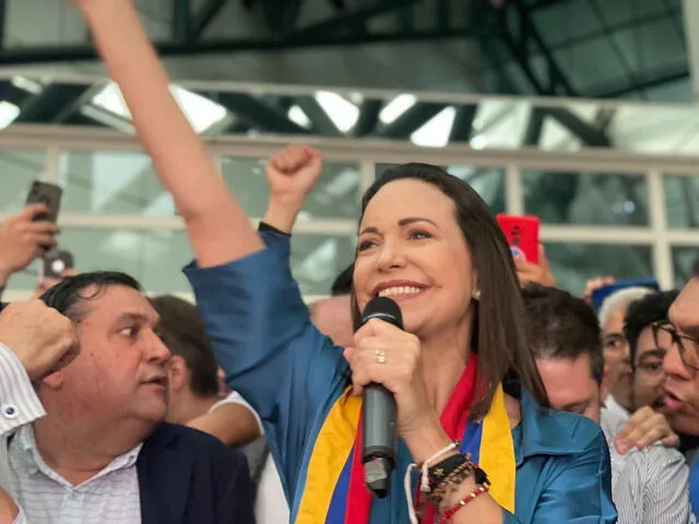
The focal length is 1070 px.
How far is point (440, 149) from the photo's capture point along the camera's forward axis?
30.3ft

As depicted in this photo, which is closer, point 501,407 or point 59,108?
point 501,407

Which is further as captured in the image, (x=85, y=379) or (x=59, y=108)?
(x=59, y=108)

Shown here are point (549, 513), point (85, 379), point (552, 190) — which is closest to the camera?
point (549, 513)

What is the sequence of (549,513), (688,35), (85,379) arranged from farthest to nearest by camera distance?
(688,35) > (85,379) > (549,513)

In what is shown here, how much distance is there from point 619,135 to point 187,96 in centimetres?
381

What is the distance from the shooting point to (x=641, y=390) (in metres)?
2.92

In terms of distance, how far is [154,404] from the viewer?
8.27 feet

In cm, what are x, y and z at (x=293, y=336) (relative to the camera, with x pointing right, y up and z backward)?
(-9, -12, -168)

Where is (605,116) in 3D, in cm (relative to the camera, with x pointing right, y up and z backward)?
(224, 128, -934)

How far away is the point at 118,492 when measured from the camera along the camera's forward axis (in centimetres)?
247

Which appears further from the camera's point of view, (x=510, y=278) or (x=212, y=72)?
(x=212, y=72)

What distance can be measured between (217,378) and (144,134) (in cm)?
189

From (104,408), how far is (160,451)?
6.8 inches

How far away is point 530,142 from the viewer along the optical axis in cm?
936

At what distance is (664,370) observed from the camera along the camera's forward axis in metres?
2.31

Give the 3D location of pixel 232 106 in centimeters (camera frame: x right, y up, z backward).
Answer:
(-97, 128, -879)

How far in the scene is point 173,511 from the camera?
240 centimetres

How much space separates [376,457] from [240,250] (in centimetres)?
43

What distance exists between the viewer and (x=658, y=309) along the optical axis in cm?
296

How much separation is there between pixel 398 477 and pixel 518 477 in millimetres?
186

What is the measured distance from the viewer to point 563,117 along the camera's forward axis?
9.30m

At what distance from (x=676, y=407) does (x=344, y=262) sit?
6.25m
